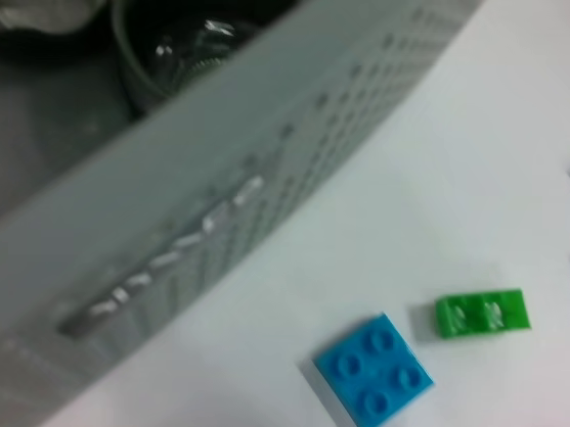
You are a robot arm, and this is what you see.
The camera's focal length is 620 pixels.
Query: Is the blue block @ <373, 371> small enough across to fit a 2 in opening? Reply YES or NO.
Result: YES
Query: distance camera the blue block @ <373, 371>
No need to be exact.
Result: Roughly 23 cm.
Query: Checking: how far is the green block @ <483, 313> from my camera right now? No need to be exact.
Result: 24 cm, roughly.
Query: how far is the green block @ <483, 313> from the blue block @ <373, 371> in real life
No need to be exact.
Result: Straight line: 5 cm.
